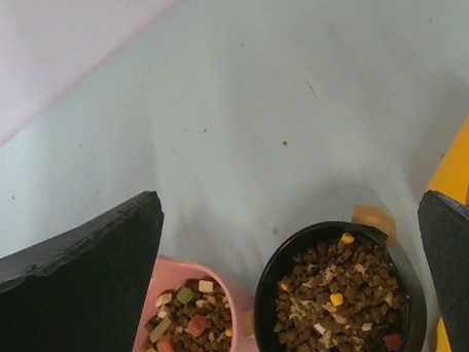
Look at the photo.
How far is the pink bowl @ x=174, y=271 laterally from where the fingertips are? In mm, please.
109 millimetres left

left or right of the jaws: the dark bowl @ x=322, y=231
right

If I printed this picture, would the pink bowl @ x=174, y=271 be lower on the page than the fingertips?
yes

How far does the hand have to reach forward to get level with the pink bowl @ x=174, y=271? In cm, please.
9.1 centimetres

